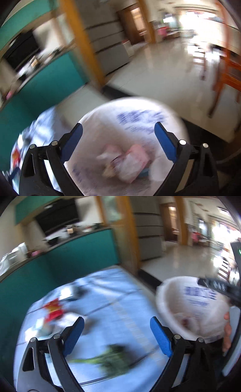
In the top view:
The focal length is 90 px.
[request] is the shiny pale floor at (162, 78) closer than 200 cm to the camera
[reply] Yes
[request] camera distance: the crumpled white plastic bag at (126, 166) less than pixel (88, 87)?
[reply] Yes
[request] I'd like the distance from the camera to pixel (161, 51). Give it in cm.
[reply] About 212.9 cm
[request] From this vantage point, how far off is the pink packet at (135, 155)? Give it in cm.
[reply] About 27.0 cm
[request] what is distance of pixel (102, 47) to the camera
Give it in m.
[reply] About 1.502 m
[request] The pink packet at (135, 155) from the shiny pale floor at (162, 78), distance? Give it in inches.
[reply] About 45.7 in
